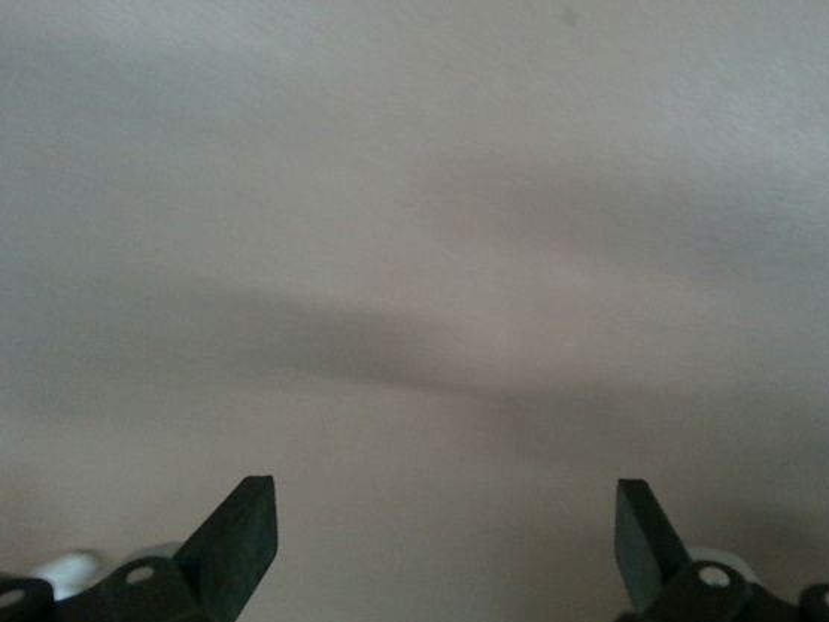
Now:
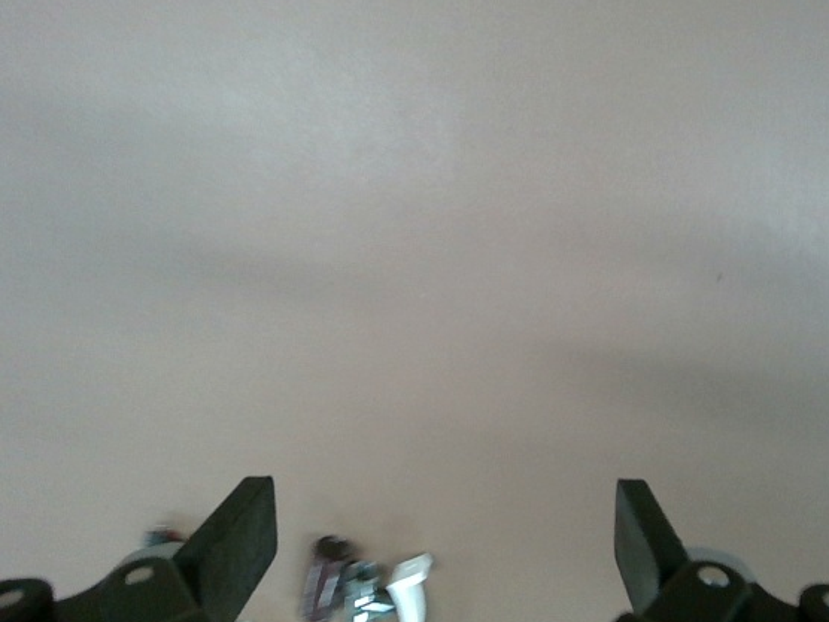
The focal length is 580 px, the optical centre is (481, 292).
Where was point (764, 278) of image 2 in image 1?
[660, 17]
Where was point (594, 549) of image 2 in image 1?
[379, 532]
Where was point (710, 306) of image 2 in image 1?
[560, 78]
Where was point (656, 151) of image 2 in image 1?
out of view
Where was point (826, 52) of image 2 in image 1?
out of view
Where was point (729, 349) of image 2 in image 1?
[598, 166]
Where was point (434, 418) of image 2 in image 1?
[57, 314]
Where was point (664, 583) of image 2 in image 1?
on the gripper
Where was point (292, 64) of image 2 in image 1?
out of view
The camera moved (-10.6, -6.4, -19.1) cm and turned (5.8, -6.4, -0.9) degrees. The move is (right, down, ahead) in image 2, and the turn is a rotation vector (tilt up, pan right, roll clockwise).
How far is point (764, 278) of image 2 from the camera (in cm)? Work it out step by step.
Same point in image 1: (660, 17)
Lens distortion: small
Corrected for the turn = (660, 17) rotated by (-5.8, 6.4, 0.9) degrees = (728, 80)
Disparity in y = 80 - 278 = -198 px
Pixels from centre = 80 - 292 = -212 px
Depth = (focal length · move down - pixels from centre · move ahead) / disparity = (580 · (-6.4) - (-212) · (-19.1)) / (-198) = (-3712 - 4049.2) / (-198) = -7761.2 / (-198) = 39.2 cm
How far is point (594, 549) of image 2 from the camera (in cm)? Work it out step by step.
Same point in image 1: (379, 532)
Lens distortion: small
Corrected for the turn = (379, 532) rotated by (-5.8, 6.4, 0.9) degrees = (437, 599)
Disparity in x = 437 - 594 = -157 px
Pixels from centre = 437 - 481 = -44 px
Depth = (focal length · move right - pixels from centre · move ahead) / disparity = (580 · (-10.6) - (-44) · (-19.1)) / (-157) = (-6148 - 840.4) / (-157) = -6988.4 / (-157) = 44.5 cm
